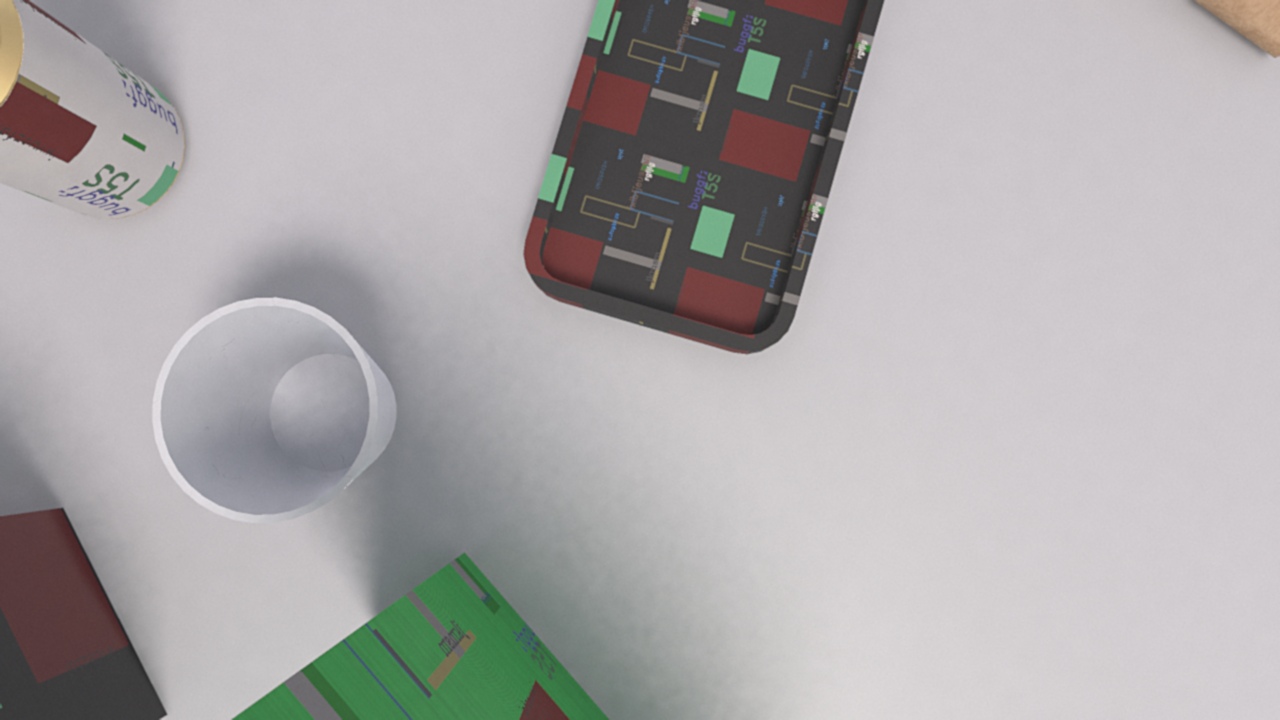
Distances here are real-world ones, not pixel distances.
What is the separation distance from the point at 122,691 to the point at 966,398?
1.253 ft

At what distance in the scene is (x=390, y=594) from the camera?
42.1 cm

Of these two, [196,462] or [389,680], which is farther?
[196,462]

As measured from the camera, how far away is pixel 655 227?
0.429 metres

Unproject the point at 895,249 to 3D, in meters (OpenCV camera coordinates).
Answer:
(0.116, -0.050, 0.432)

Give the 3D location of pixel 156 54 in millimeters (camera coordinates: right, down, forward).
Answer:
(-222, -140, 438)

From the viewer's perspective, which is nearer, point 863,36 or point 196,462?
point 196,462

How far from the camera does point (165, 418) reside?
35.3 cm

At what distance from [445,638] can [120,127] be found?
0.241m

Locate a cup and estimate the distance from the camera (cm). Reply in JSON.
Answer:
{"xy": [269, 410], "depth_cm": 42.2}

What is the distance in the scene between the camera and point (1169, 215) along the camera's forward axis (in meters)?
0.433

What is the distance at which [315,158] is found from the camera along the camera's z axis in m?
0.435

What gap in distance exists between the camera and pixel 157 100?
414 millimetres

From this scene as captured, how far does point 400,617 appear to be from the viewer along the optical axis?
11.64 inches

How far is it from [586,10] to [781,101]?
99 millimetres

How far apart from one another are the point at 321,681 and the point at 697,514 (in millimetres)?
225

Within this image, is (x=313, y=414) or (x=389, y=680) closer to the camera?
(x=389, y=680)

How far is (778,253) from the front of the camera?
1.406ft
